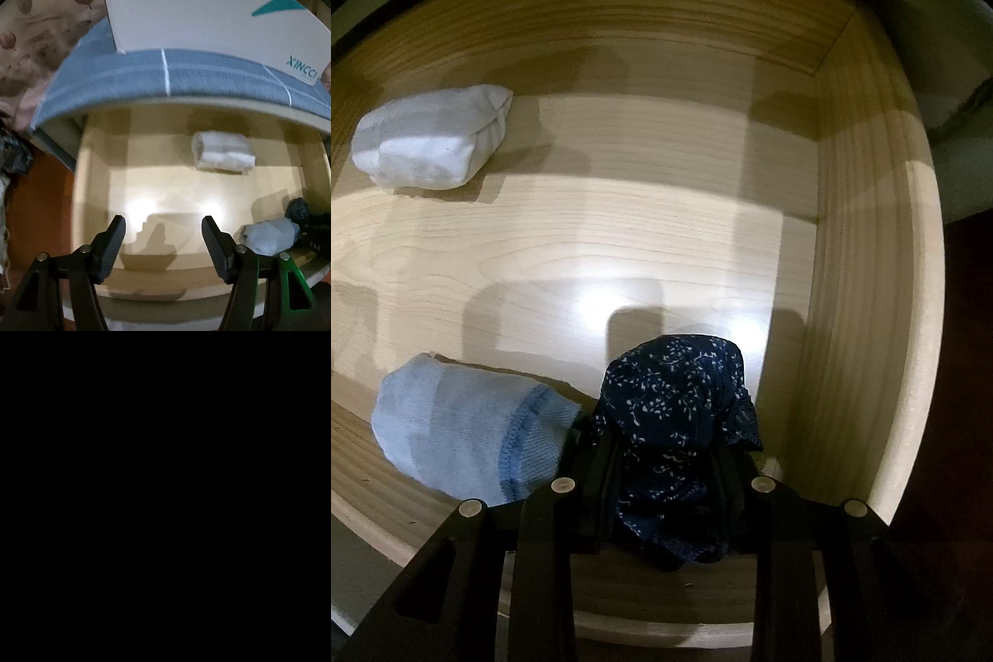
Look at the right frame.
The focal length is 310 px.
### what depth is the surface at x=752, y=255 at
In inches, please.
Approx. 5.1 inches.

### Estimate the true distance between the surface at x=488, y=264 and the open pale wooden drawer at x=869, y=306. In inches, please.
Approx. 6.3 inches.

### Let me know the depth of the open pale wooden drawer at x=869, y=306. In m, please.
Approx. 0.096 meters.

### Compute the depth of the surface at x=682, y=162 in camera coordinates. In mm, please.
Approx. 130 millimeters.

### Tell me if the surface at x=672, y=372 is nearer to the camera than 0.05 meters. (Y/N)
N.

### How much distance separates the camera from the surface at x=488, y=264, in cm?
Approx. 12.8 centimeters.

